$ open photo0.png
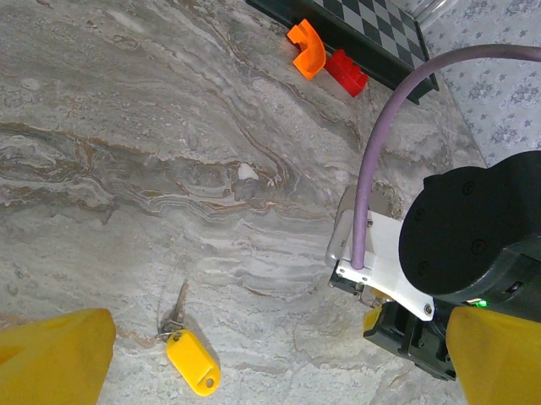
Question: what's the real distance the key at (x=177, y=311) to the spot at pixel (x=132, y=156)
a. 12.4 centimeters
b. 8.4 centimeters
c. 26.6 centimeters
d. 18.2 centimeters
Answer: a.

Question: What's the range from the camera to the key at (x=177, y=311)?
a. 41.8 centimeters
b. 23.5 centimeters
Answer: b.

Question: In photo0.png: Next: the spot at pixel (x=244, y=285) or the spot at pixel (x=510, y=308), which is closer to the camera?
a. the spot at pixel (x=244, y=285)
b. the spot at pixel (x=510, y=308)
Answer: b.

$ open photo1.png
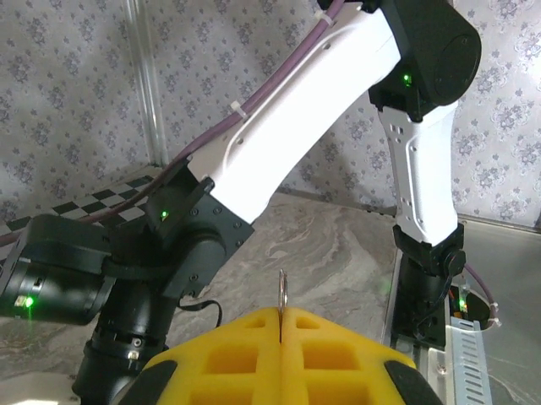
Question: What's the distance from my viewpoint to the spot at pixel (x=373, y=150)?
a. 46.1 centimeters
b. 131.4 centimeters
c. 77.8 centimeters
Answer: c.

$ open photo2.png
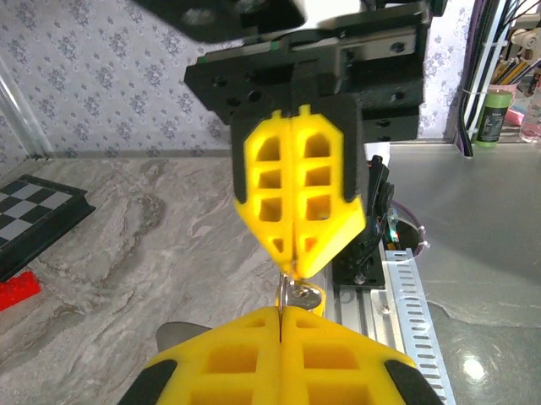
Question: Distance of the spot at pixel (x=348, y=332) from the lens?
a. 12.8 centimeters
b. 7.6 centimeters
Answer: b.

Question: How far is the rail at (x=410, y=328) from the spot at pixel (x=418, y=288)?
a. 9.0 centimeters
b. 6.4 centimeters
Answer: b.

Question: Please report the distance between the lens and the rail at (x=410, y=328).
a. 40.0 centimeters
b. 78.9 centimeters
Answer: a.

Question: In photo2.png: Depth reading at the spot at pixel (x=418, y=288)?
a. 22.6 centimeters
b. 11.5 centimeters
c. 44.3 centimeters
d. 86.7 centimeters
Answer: c.

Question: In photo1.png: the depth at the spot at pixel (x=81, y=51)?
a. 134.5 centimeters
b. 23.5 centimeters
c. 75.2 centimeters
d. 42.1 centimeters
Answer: c.

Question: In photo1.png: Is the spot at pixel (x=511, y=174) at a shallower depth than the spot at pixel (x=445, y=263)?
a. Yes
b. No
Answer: b.

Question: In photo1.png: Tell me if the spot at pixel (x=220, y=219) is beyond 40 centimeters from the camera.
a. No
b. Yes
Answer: a.

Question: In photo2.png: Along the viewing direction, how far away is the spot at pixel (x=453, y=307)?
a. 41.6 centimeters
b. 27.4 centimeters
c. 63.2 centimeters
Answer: a.

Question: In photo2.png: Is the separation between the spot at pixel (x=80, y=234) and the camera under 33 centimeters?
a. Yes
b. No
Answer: b.

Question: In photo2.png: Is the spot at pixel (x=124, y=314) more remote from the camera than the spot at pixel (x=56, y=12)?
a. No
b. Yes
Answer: a.

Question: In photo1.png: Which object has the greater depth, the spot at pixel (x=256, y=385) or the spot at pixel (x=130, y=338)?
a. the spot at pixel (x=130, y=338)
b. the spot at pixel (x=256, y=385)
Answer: a.

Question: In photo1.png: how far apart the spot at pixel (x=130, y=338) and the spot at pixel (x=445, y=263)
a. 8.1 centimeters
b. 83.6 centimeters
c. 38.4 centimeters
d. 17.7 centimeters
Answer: c.

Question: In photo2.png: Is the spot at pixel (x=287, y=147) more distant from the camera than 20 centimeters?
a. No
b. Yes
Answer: a.

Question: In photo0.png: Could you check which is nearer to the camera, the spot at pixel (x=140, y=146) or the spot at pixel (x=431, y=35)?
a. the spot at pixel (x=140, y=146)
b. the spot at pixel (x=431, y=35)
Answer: a.

